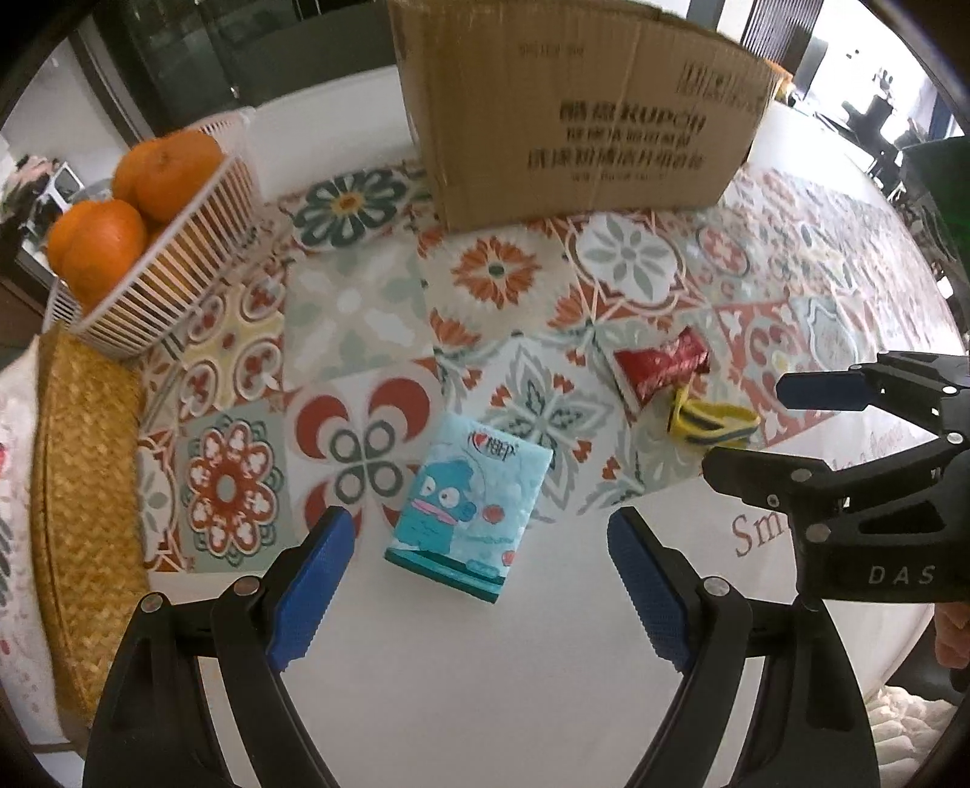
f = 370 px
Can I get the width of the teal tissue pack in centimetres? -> Approximately 5.0 centimetres.
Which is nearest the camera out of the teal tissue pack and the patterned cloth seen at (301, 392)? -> The teal tissue pack.
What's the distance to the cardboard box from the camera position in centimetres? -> Approximately 14.0 centimetres.
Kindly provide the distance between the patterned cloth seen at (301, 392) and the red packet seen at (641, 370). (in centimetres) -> Approximately 18.8 centimetres.
